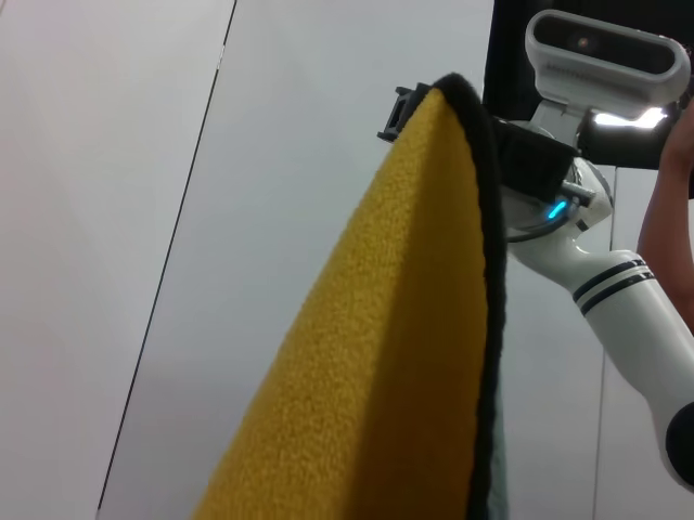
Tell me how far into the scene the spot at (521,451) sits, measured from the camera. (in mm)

1352 mm

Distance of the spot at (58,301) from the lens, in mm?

669 mm

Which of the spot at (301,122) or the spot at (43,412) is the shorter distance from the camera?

the spot at (43,412)

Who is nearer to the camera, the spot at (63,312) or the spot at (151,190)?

the spot at (63,312)

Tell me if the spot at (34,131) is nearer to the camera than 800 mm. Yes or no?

yes

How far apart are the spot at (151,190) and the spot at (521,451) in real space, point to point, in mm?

929 mm

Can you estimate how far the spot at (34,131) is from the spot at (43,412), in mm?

273 mm

